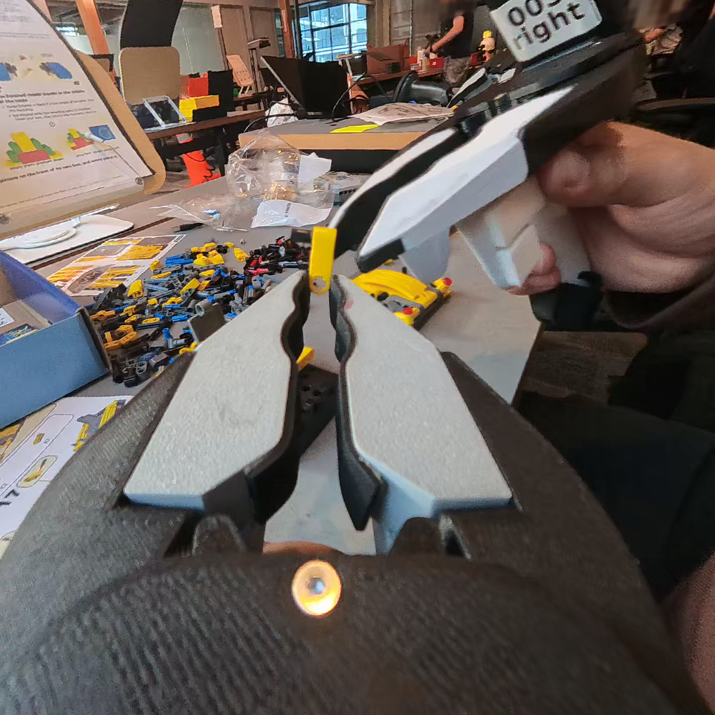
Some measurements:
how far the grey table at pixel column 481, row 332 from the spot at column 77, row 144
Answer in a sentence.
It's about 59.1 cm.

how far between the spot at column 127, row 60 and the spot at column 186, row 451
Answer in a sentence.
That's roughly 227.0 cm.

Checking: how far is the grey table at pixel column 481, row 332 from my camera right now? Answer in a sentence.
It's roughly 31.5 cm from the lens.

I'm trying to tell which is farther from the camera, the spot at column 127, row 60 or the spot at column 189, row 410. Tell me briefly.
The spot at column 127, row 60, I'd say.

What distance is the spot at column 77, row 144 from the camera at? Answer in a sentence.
It's 48.6 cm away.

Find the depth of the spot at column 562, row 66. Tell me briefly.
15.7 cm from the camera.

